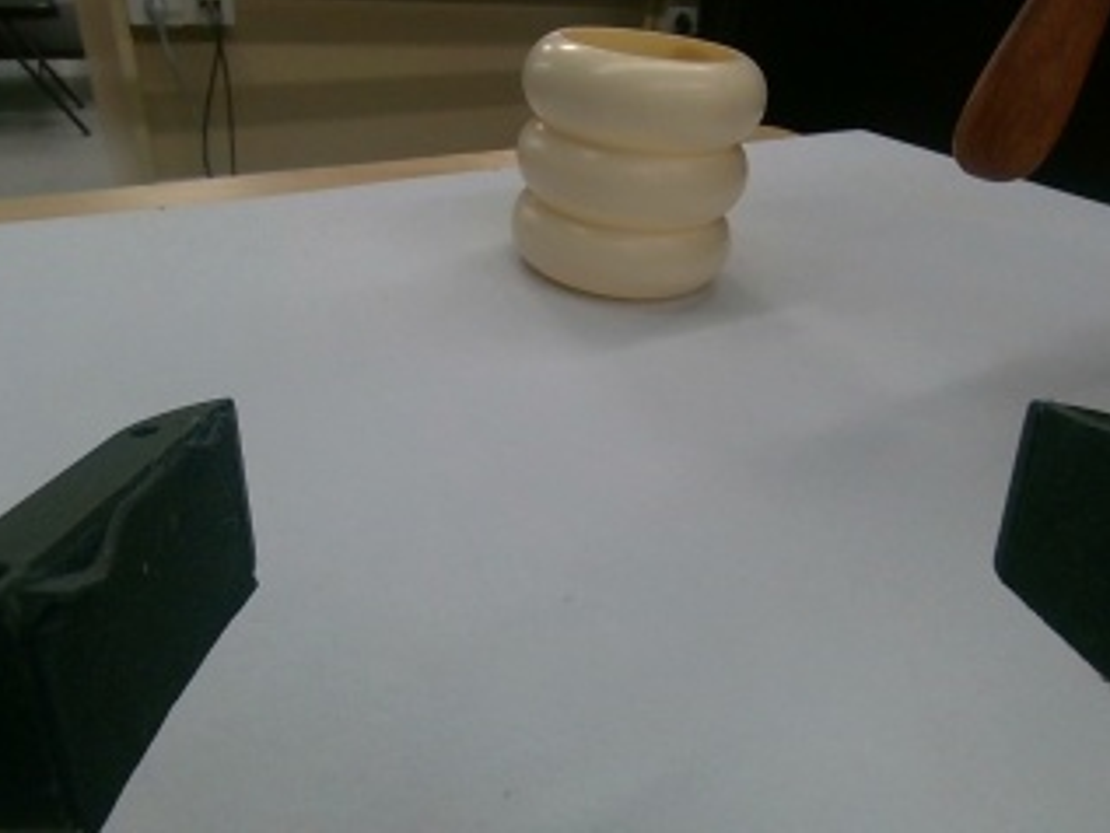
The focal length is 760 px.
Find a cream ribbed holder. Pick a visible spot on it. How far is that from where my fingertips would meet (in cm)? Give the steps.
Where the fingertips would meet: at (610, 427), depth: about 11.2 cm
Cream ribbed holder: at (642, 96), depth: about 29.0 cm
Forward = object depth - fingertip depth = 29.0 - 11.2 = 17.8 cm
Right of the fingertips: about 2.8 cm
Down from the fingertips: about -12.3 cm
Distance = sqrt(forward^2 + right^2 + down^2) = sqrt(17.8^2 + 2.8^2 + (-12.3)^2) = 21.8 cm
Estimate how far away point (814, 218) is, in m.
0.467
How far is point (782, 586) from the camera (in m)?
0.205
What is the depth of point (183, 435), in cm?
7.9
